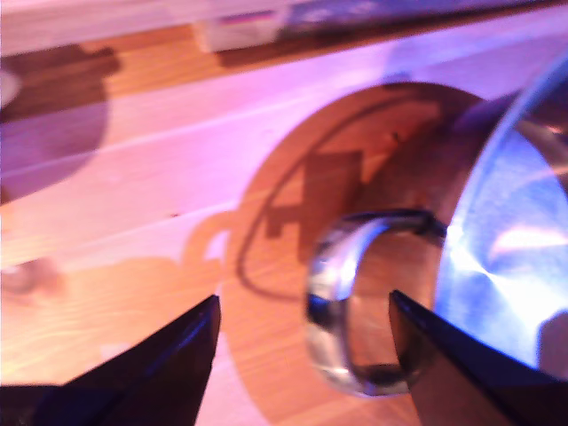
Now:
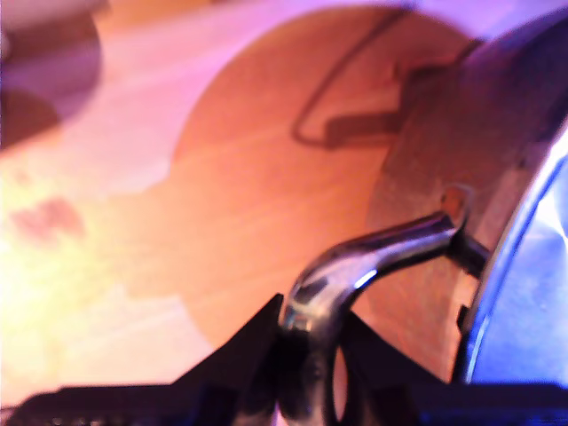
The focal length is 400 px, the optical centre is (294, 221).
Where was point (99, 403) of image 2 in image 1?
on the gripper
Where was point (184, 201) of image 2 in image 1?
[181, 263]
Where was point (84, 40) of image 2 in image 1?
[92, 97]
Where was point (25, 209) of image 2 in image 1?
[3, 269]
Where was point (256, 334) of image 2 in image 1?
on the gripper
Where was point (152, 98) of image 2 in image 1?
[157, 156]
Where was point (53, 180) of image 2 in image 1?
[40, 238]
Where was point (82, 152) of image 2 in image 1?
[77, 208]
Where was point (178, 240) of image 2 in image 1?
[172, 306]
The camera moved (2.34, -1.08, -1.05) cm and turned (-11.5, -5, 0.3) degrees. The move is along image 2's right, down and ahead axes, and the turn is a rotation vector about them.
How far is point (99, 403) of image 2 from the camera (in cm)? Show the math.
Same point in image 1: it moves with the camera, so can't triangulate
Estimated depth ~ 5.5 cm
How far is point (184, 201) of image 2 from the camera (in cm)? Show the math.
Same point in image 1: (181, 263)
Lens distortion: small
Without the rotation = (181, 263) rotated by (11.5, 5, -0.3) degrees = (218, 183)
Shift in x = 218 - 184 = 34 px
Pixels from centre = 218 - 294 = -76 px
Depth = (focal length * move right - pixels from centre * move ahead) / shift = (400 * 2.34 - (-76) * (-1.05)) / 34 = (936 - 79.8) / 34 = 856.2 / 34 = 25.2 cm
